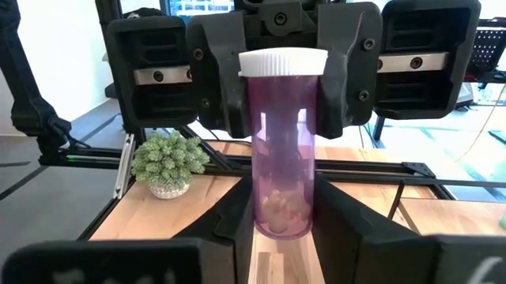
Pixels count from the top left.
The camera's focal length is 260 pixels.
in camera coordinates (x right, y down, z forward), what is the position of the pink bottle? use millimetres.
(8, -23, 80)
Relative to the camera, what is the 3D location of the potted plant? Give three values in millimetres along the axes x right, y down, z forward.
(-174, 31, 516)
